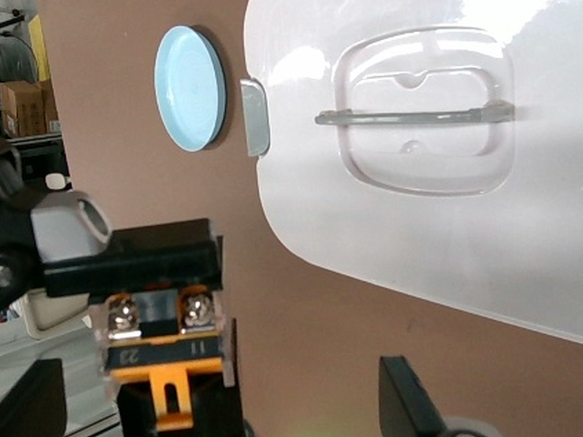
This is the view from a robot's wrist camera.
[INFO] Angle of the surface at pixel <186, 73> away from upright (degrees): 89
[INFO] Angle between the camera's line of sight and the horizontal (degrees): 38
